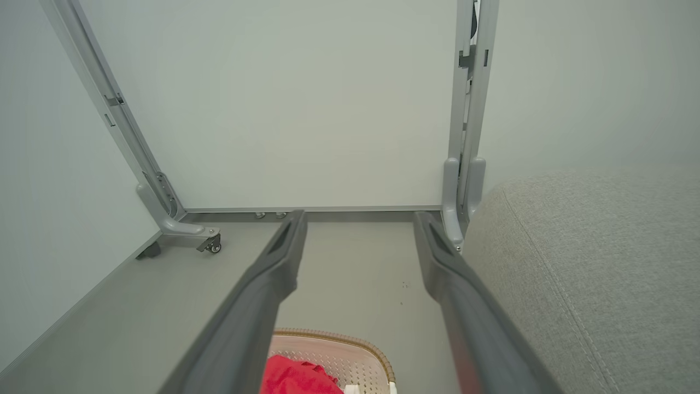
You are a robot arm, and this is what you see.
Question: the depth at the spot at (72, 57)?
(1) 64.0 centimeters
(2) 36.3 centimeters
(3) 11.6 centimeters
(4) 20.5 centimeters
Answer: 1

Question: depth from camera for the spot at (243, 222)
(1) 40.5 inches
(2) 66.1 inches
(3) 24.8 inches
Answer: 1

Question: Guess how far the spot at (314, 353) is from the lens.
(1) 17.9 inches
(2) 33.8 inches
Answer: 1

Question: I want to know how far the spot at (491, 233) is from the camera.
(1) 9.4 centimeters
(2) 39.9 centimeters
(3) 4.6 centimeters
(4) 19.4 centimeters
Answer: 2

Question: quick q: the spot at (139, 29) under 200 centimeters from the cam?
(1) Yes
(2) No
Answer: 1

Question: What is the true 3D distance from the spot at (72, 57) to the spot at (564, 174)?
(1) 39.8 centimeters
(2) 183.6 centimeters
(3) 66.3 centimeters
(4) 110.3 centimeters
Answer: 4

